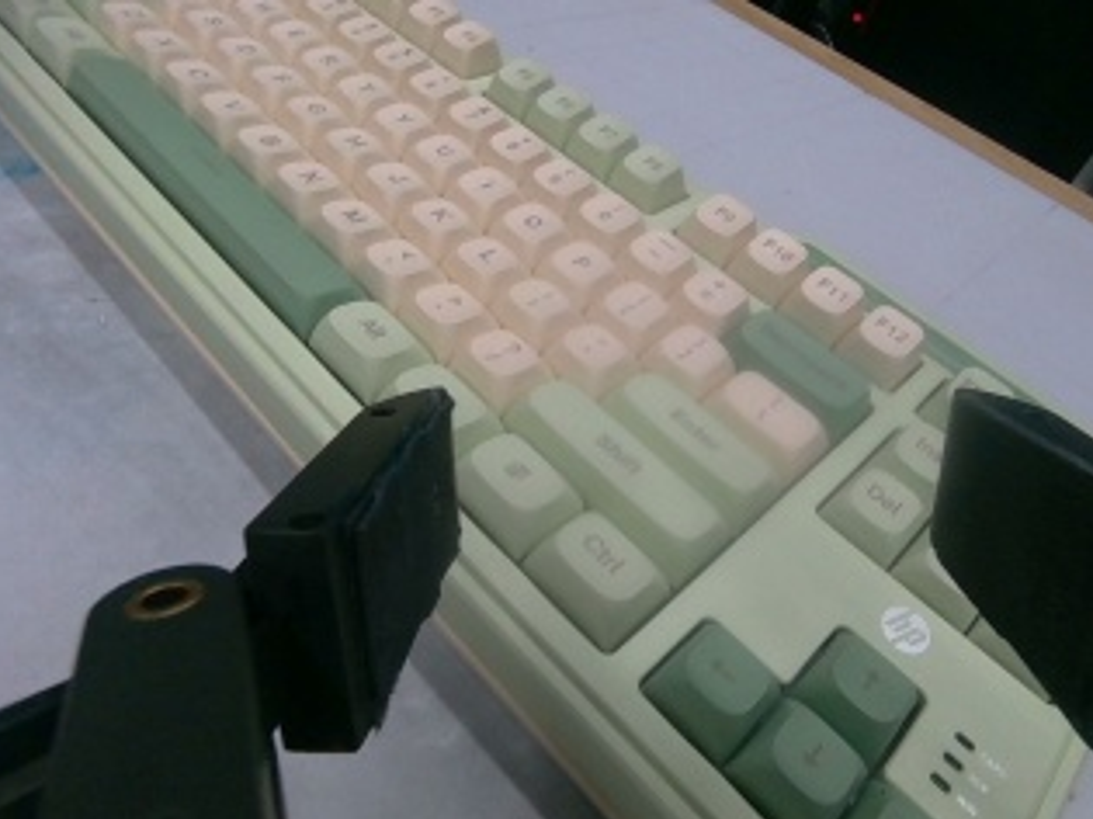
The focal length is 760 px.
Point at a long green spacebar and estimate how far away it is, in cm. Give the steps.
Location: (248, 227)
Endpoints: (186, 214), (235, 165)
Apparent size = sqrt((235 - 186)^2 + (214 - 165)^2) = 69 px
Actual size ≈ 1.7 cm
Distance from the camera = focal length * actual size / apparent size = 760 * 1.7 / 69 = 18.7 cm
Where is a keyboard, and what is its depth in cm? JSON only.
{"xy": [400, 223], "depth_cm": 19.1}
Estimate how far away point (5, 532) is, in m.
0.140
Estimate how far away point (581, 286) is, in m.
0.187
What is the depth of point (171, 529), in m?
0.149
